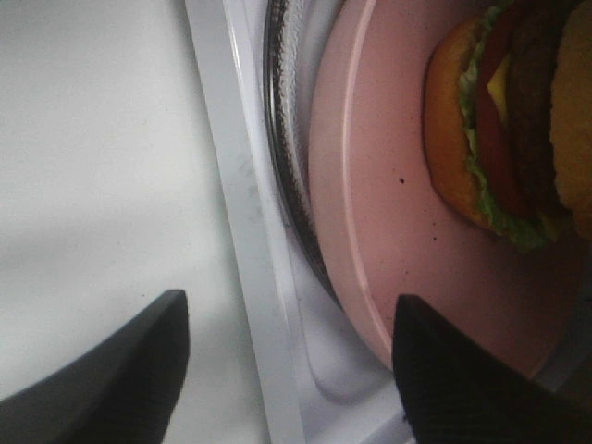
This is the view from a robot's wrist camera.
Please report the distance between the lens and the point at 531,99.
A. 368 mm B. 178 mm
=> B.
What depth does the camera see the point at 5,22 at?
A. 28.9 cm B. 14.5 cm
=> B.
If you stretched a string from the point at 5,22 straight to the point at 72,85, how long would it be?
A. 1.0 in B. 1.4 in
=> A.
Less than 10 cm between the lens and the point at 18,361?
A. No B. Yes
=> A.
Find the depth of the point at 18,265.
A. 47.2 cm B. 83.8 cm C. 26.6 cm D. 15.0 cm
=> D.
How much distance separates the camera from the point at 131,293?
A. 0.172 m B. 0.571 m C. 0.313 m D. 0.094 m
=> A.
